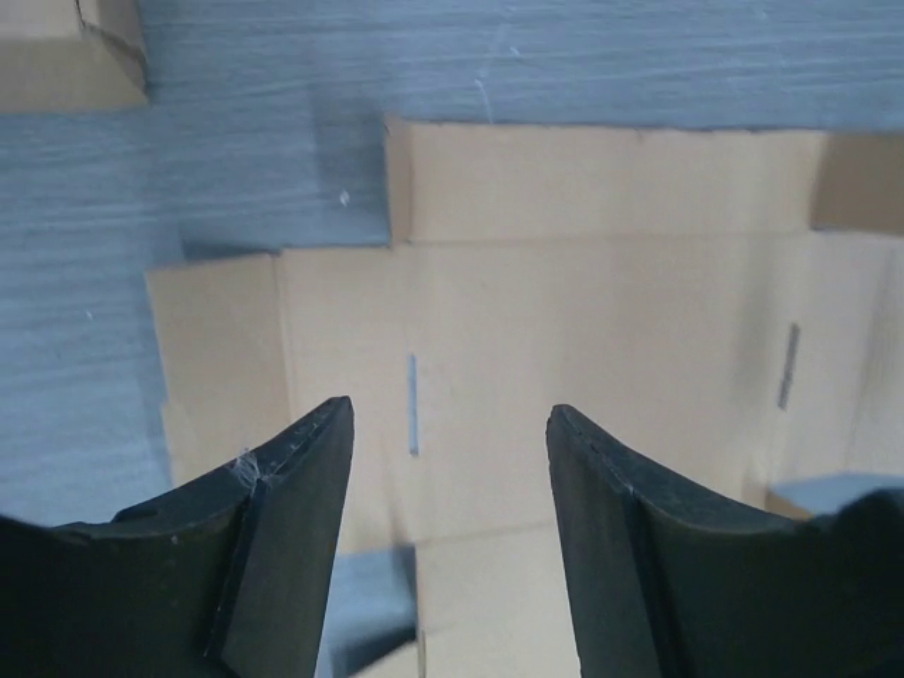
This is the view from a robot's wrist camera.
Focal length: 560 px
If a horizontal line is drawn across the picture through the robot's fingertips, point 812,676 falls below it.
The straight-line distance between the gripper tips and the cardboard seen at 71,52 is 7.0 in.
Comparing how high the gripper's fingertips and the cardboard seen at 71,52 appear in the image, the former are lower.
